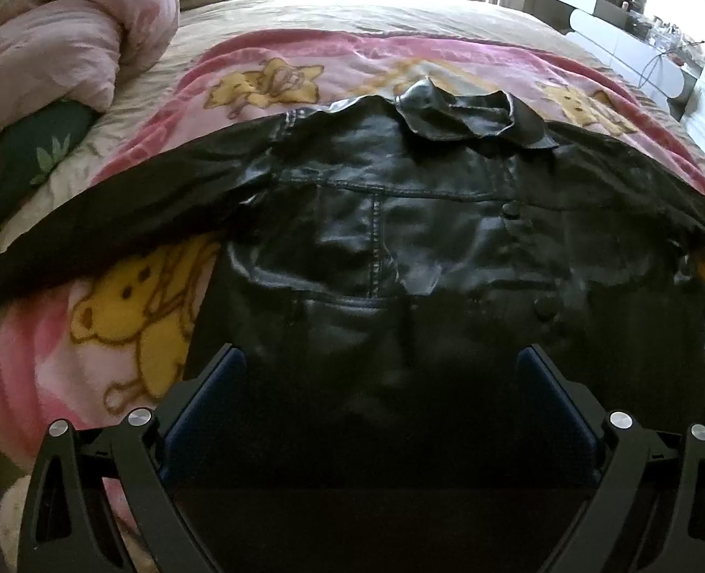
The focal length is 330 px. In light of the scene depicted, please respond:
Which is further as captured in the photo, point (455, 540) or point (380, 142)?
point (380, 142)

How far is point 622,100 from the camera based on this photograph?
0.42m

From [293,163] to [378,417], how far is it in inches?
9.14

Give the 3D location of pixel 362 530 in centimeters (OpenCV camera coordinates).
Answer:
(0.2, 12.8, 14.1)

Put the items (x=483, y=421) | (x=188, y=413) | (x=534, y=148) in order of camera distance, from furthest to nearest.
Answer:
(x=534, y=148) > (x=483, y=421) > (x=188, y=413)

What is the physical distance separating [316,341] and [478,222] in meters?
0.17

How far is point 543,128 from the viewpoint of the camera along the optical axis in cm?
33.4

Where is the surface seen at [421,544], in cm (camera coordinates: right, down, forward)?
(3.2, 13.7, 13.4)

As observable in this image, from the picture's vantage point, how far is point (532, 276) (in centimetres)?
22.6

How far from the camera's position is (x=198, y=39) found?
0.75 meters

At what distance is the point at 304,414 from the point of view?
6.86 inches

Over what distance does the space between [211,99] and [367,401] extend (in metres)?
0.50

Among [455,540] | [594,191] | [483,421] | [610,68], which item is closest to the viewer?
[455,540]

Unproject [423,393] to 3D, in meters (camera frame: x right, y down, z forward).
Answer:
(0.039, 0.060, 0.178)

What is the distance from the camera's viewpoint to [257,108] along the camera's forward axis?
394mm

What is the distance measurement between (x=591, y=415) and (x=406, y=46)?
2.345 feet

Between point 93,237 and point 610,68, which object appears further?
point 610,68

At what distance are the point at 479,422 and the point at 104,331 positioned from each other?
0.27 metres

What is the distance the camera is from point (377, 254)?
0.24m

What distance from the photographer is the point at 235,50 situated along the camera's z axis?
553 mm

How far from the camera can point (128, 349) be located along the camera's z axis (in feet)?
0.67

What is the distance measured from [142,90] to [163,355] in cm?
67.6

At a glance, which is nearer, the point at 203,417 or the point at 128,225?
the point at 203,417
